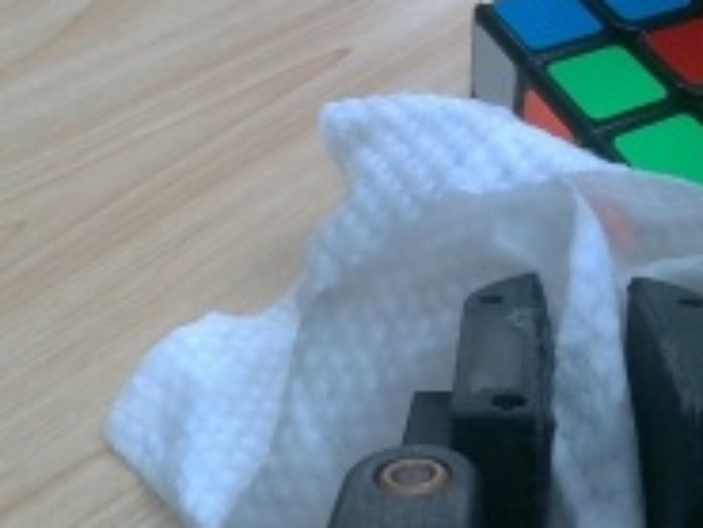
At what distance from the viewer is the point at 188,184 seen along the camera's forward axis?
7.87 inches

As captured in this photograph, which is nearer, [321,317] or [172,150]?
[321,317]

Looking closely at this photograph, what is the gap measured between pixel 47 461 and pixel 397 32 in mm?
142

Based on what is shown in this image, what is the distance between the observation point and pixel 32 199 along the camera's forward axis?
0.658 ft

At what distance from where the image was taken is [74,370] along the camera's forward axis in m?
0.17

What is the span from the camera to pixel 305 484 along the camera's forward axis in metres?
0.11

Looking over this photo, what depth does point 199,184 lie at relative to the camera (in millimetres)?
200

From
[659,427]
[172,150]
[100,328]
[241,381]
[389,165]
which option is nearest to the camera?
[659,427]

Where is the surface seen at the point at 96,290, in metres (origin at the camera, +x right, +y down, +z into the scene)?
(-0.051, 0.006, 0.181)

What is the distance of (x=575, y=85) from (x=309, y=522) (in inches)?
2.94

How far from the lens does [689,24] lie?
0.13 metres

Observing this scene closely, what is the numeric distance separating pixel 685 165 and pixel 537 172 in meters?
0.03

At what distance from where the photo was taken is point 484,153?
98 millimetres

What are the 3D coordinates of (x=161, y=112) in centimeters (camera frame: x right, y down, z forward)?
(-4.5, -3.7, 21.8)

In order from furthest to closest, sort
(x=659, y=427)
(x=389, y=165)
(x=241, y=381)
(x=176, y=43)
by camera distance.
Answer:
(x=176, y=43)
(x=241, y=381)
(x=389, y=165)
(x=659, y=427)

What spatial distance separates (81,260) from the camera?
0.615ft

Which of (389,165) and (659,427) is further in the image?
(389,165)

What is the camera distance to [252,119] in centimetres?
21.3

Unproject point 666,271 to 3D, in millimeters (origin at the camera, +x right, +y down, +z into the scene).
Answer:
(36, 1, 89)

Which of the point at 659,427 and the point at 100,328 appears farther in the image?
the point at 100,328

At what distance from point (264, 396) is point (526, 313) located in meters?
0.07

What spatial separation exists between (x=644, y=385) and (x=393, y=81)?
0.15 meters
